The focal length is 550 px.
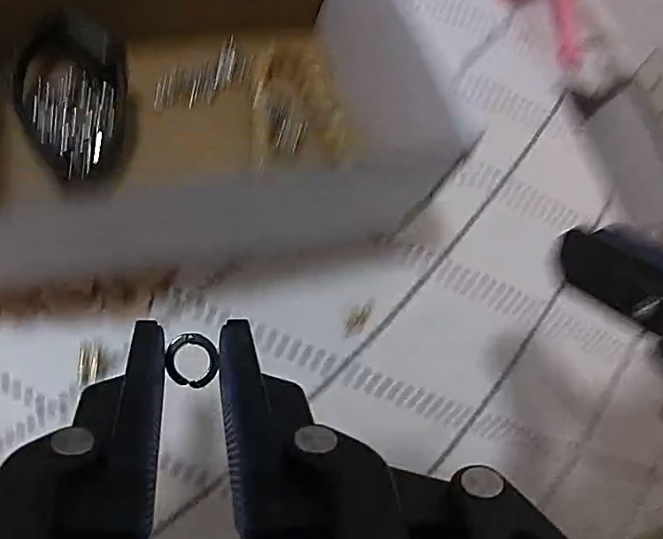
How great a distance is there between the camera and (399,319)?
0.221m

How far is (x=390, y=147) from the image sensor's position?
8.76 inches

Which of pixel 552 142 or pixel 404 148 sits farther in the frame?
pixel 552 142

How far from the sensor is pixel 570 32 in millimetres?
704

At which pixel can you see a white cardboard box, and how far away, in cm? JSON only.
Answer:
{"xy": [156, 234], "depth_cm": 16.0}

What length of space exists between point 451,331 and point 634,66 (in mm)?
711

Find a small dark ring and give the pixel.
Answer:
[191, 361]

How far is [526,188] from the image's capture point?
0.268 meters

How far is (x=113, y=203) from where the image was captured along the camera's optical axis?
0.436 feet

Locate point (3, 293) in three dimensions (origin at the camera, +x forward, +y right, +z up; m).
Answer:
(0.171, -0.117, -0.012)

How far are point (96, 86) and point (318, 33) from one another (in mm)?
117

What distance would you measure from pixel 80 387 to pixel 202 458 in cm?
5.0

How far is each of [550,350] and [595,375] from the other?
0.109ft

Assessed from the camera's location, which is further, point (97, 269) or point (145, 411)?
point (97, 269)

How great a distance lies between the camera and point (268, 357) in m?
0.199

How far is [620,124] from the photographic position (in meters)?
0.763

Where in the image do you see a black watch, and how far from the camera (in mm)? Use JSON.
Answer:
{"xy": [72, 105], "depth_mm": 191}

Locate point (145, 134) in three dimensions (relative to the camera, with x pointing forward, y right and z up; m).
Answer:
(0.211, -0.077, 0.056)

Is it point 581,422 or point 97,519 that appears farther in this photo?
point 581,422

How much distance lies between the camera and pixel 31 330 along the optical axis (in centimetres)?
17.3
